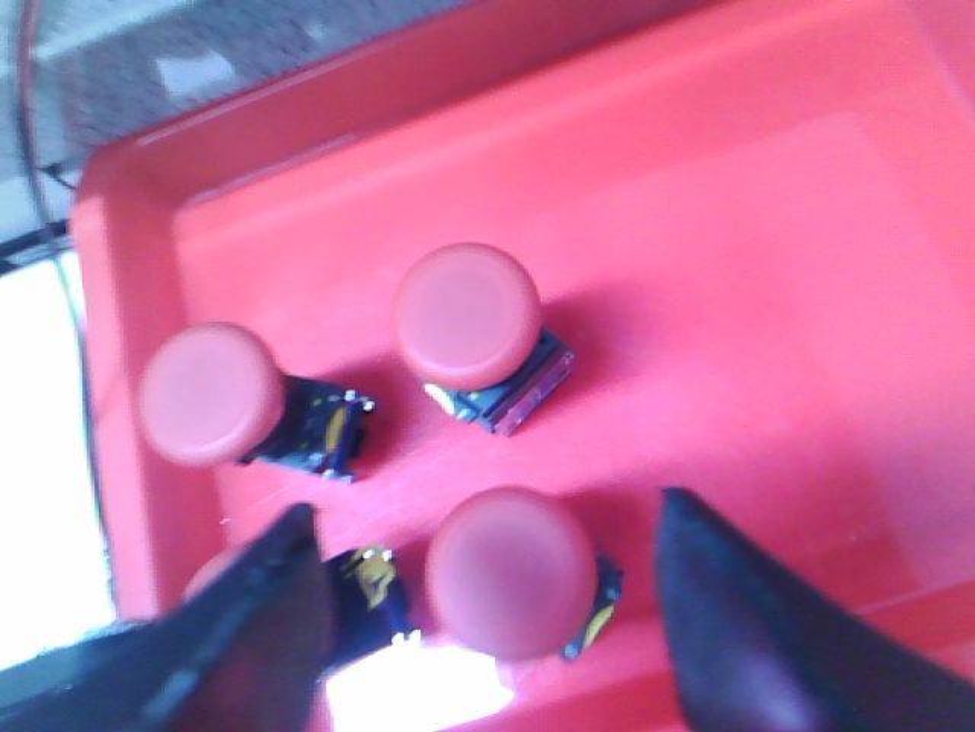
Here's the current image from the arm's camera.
The physical width of the red button at 468,305 comes out to 1.4 in.
The red button at 468,305 and the red tray differ in depth, and the closer of them is the red button.
